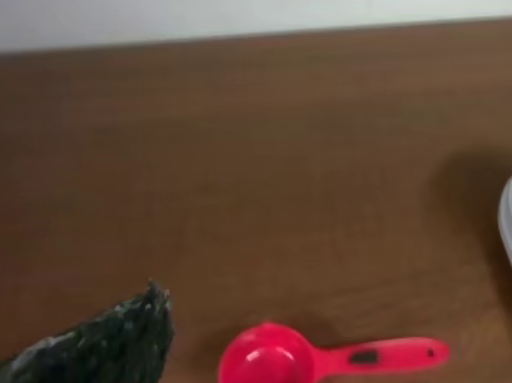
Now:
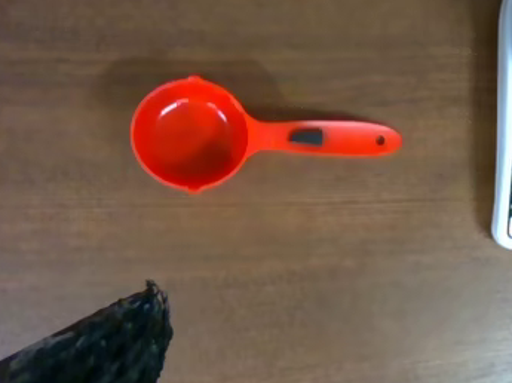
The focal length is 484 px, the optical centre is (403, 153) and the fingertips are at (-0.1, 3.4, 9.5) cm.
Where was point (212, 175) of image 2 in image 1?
out of view
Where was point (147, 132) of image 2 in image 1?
[232, 378]
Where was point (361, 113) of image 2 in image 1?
[408, 333]
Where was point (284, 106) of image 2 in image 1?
[342, 340]
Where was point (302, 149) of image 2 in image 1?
[361, 368]
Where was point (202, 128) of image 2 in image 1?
[276, 373]
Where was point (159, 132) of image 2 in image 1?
[242, 378]
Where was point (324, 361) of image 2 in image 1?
out of view
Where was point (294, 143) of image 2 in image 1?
[354, 364]
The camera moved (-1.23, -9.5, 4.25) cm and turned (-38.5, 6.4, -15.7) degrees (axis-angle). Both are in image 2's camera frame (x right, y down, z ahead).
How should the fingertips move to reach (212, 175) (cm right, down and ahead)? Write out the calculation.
Same point in image 1: out of view, so can't triangulate
Estimated depth: about 26.8 cm
Right of the camera = (x - centre x) * depth / focal length = (212 - 403) * 26.8 / 484 = -10.6 cm
Down from the camera = (y - centre y) * depth / focal length = (175 - 153) * 26.8 / 484 = 1.2 cm
Offset = (right, down, depth) - fingertips = (-10.6, 1.2, 26.8) - (-0.1, 3.4, 9.5) = (-10.5, -2.2, 17.3) cm
Would closing now pinch that exact spot? no
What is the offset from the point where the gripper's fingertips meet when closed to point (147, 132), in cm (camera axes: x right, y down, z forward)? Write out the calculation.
Same point in image 1: (232, 378)
Lens distortion: small
Corrected for the turn = (232, 378) rotated by (38.5, -6.4, 15.7) degrees = (166, -21)
Disparity in y = -21 - 132 = -153 px
Pixels from centre = -21 - 153 = -174 px
Depth = (focal length * move down - pixels from centre * move ahead) / disparity = (484 * (-9.5) - (-174) * 4.25) / (-153) = (-4598 - (-739.5)) / (-153) = -3858.5 / (-153) = 25.2 cm
Right of the camera = (x - centre x) * depth / focal length = (147 - 403) * 25.2 / 484 = -13.3 cm
Down from the camera = (y - centre y) * depth / focal length = (132 - 153) * 25.2 / 484 = -1.1 cm
Offset = (right, down, depth) - fingertips = (-13.3, -1.1, 25.2) - (-0.1, 3.4, 9.5) = (-13.2, -4.5, 15.7) cm
Would closing now pinch that exact spot? no
